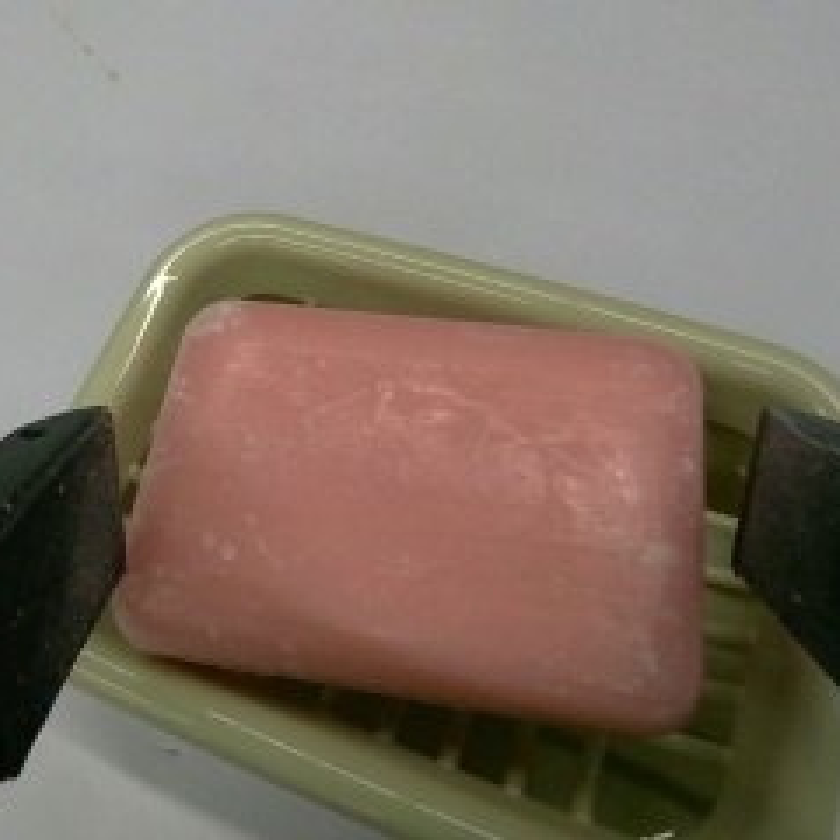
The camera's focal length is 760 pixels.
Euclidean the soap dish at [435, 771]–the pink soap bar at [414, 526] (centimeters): 3.4
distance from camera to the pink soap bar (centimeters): 9.8
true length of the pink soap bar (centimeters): 7.4
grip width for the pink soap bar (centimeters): 5.1
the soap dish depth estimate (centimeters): 10.1
